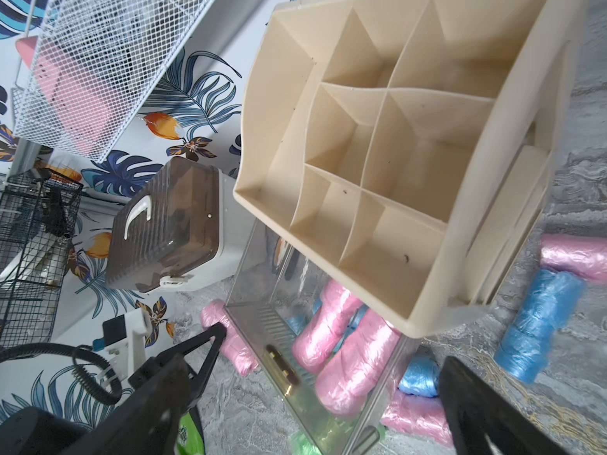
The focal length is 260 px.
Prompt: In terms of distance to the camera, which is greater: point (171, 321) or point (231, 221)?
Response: My answer is point (171, 321).

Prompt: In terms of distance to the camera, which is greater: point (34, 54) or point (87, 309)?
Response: My answer is point (87, 309).

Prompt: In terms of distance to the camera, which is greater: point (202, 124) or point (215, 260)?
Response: My answer is point (202, 124).

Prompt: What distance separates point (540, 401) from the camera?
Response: Roughly 26.6 centimetres.

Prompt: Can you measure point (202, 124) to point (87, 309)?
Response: It's about 54.6 centimetres.

